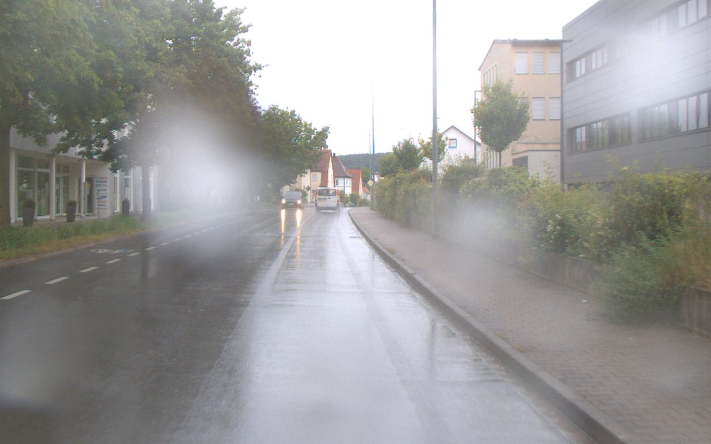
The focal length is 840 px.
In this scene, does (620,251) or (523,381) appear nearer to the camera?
(523,381)

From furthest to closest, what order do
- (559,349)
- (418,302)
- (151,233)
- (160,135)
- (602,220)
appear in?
1. (160,135)
2. (151,233)
3. (418,302)
4. (602,220)
5. (559,349)

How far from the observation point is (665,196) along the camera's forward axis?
30.6 feet

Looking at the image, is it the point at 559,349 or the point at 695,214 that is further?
the point at 695,214

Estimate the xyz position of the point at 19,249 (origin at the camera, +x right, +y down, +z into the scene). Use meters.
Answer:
(-7.44, 0.58, 18.39)

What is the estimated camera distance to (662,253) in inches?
360

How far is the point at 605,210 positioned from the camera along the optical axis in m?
11.3

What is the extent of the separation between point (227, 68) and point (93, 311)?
25230mm

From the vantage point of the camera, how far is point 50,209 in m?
39.6

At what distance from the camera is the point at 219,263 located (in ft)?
171

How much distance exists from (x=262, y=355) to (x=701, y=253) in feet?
15.0

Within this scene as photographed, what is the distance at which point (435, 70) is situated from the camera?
25.5 meters

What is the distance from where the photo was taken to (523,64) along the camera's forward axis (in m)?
63.5

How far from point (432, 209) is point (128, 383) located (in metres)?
22.1

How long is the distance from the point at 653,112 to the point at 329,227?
2768 centimetres

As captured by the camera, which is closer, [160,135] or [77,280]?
[77,280]

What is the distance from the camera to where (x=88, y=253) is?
1994cm

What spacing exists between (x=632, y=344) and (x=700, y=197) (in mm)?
2238

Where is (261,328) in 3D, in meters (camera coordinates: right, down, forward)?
(-1.05, 1.14, 9.42)

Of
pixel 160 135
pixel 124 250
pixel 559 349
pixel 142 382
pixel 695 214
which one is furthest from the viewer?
pixel 160 135

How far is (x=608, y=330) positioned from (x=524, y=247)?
6.57m

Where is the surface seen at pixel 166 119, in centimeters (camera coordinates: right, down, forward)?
(-792, -406, 3467)

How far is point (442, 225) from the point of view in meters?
25.0
